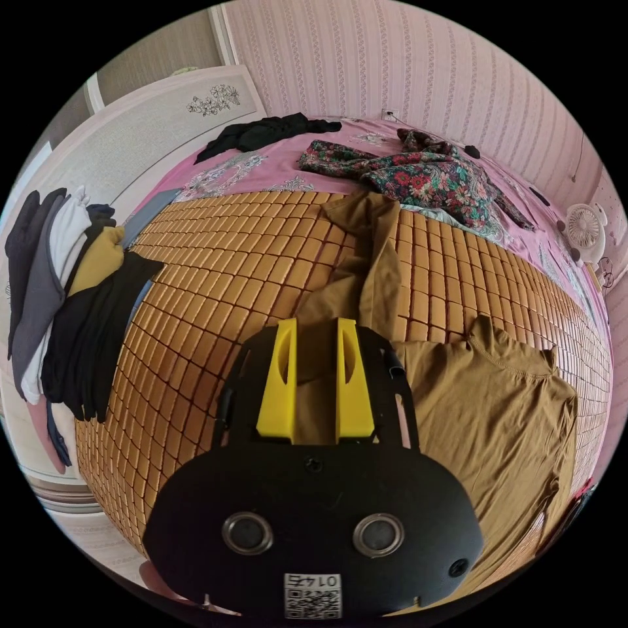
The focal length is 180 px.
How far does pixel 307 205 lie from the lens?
0.912 feet

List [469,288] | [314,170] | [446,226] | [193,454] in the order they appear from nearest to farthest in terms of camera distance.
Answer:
[193,454] < [469,288] < [446,226] < [314,170]

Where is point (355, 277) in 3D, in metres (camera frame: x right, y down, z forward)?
(0.047, -0.047, 0.206)

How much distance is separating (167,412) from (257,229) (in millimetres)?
291

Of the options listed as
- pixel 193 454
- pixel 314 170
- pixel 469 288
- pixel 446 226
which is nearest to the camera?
pixel 193 454

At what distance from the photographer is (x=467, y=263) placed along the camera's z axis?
0.22 metres

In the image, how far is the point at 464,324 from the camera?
0.18 metres

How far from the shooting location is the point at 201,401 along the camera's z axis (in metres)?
0.17

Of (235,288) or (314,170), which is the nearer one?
(235,288)

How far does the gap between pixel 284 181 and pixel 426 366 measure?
428 millimetres

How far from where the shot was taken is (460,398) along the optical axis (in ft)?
0.47

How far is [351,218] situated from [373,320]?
16.2 centimetres

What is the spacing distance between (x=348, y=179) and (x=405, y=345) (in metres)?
0.34

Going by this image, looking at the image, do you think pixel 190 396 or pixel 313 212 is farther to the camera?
pixel 313 212

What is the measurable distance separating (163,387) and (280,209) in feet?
1.08

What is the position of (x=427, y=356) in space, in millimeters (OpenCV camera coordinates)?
(118, 40, 168)

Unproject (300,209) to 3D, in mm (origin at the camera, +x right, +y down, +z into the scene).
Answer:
(-24, -182, 275)

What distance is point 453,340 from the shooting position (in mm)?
174

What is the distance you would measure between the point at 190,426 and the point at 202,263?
0.763 feet

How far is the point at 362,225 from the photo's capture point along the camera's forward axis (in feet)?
0.80

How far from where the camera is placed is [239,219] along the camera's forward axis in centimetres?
28.6

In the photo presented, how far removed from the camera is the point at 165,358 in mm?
193

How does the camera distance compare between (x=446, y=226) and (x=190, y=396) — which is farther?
(x=446, y=226)
